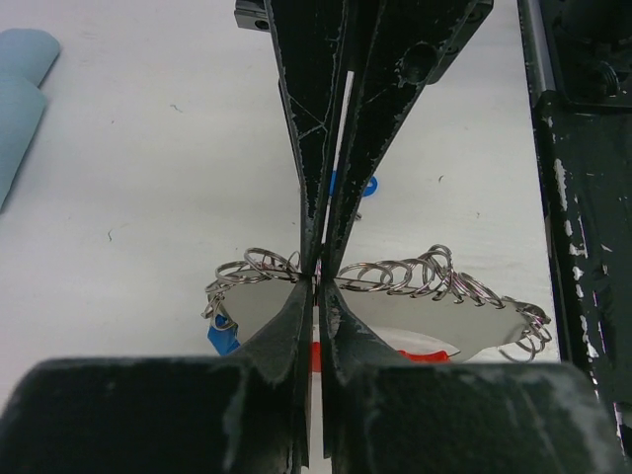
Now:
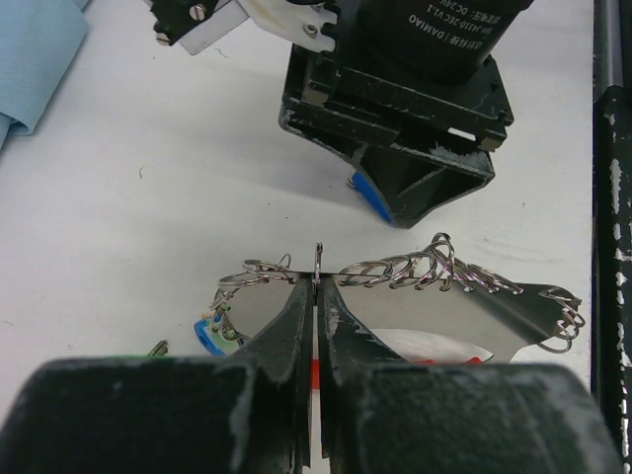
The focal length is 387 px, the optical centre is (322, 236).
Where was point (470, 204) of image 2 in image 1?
[428, 221]
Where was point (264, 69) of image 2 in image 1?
[219, 118]
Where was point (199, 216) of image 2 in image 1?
[172, 270]
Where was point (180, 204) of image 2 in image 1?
[151, 261]
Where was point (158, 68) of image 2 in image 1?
[118, 131]
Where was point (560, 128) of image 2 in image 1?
[504, 137]
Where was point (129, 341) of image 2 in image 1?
hidden
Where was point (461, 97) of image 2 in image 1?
moved
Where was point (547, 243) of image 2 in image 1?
[505, 248]
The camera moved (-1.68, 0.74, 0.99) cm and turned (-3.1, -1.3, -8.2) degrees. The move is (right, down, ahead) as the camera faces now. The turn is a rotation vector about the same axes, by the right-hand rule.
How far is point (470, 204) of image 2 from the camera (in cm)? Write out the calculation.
Match in image 1: (428, 221)
Lens distortion: small
Corrected for the turn = (428, 221) rotated by (3.1, 1.3, 8.2) degrees = (440, 216)
Shift in x = 440 - 470 = -30 px
Pixels from centre = 440 - 322 = 118 px
Depth = (focal length * move right - pixels from centre * move ahead) / shift = (387 * (-1.68) - 118 * 0.99) / (-30) = (-650.16 - 116.82) / (-30) = -766.98 / (-30) = 25.6 cm
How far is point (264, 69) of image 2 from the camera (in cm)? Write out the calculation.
Match in image 1: (219, 118)
Lens distortion: small
Corrected for the turn = (219, 118) rotated by (3.1, 1.3, 8.2) degrees = (246, 82)
Shift in x = 246 - 264 = -18 px
Pixels from centre = 246 - 322 = -76 px
Depth = (focal length * move right - pixels from centre * move ahead) / shift = (387 * (-1.68) - (-76) * 0.99) / (-18) = (-650.16 - (-75.24)) / (-18) = -574.92 / (-18) = 31.9 cm
